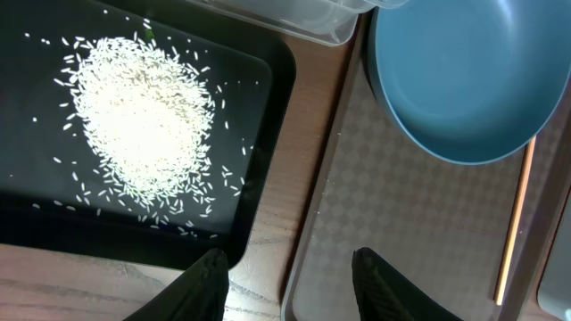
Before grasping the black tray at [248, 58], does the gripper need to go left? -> yes
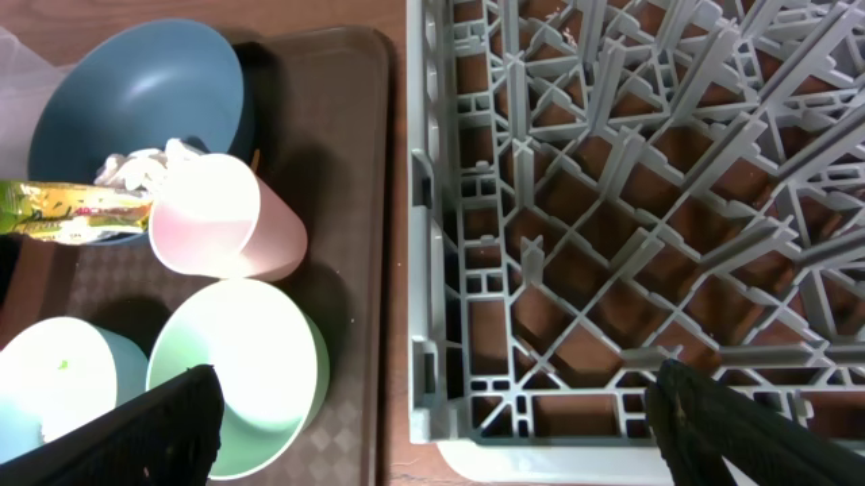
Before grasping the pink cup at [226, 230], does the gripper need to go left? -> yes
